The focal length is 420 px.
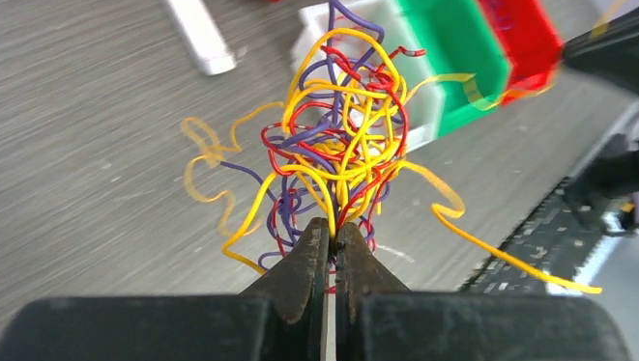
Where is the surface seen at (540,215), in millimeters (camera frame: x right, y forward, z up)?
(318, 585, -50)

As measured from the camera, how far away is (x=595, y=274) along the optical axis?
1.947 ft

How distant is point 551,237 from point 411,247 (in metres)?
0.236

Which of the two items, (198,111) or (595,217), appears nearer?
(198,111)

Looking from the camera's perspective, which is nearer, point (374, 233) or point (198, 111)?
point (198, 111)

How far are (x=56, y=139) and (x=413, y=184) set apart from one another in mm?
385

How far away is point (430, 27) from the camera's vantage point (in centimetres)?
58.5

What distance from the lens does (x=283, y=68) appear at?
0.492 metres

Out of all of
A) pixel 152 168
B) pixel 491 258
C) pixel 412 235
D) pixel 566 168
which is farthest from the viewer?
pixel 566 168

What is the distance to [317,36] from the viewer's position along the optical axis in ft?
1.406

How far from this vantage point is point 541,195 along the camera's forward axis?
1.954ft

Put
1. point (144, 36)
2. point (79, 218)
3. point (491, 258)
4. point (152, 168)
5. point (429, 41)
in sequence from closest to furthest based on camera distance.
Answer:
point (79, 218) → point (152, 168) → point (144, 36) → point (491, 258) → point (429, 41)

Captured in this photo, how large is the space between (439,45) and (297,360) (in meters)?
0.599

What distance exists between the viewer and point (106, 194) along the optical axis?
1.302ft

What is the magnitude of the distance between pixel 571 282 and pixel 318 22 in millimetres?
492

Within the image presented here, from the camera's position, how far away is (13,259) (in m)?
0.360

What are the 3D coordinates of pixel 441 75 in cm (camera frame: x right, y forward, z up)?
(17.0, 57.3, 14.6)

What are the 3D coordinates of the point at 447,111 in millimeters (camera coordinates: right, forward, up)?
(175, 563, 95)

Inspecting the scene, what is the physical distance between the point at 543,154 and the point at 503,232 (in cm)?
15.5

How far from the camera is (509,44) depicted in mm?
615

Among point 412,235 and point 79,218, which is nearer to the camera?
point 79,218

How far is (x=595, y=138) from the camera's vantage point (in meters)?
0.669

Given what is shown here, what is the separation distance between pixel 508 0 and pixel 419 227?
36.7 cm
